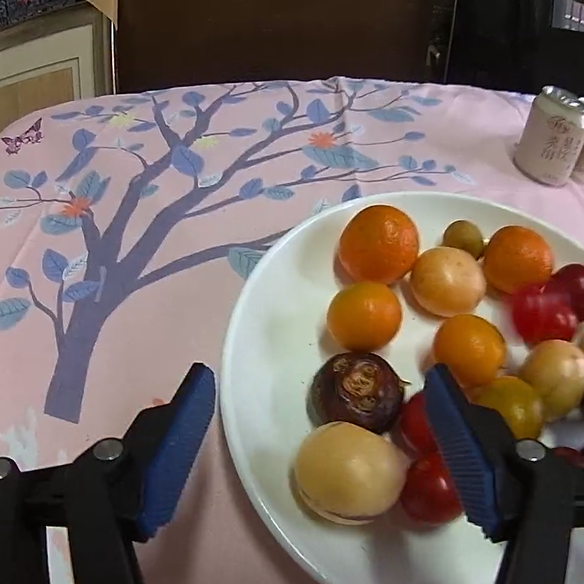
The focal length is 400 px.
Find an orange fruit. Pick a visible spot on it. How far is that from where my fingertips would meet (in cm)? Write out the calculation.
Where the fingertips would meet: pixel (317, 376), depth ≈ 13.1 cm
Orange fruit: pixel (380, 237), depth ≈ 20.9 cm
Forward = object depth - fingertip depth = 20.9 - 13.1 = 7.8 cm
Right of the fingertips ≈ 3.3 cm
Down from the fingertips ≈ -5.2 cm
Total distance = sqrt(forward^2 + right^2 + down^2) = sqrt(7.8^2 + 3.3^2 + (-5.2)^2) = 9.9 cm
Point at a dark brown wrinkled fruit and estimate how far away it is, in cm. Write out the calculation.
Location: (358, 387)
Opposite edges: (313, 380), (403, 399)
Size in pixels = sqrt((403 - 313)^2 + (399 - 380)^2) = 92 px
Real size ≈ 4.0 cm
Depth = focal length * real size / size in pixels = 400 * 4.0 / 92 = 17.4 cm
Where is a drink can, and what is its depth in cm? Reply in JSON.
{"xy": [554, 134], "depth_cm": 32.0}
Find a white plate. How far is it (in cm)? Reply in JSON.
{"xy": [427, 582], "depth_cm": 11.6}
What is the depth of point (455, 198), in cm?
26.0
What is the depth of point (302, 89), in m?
0.44
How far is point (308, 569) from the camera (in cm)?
10.5
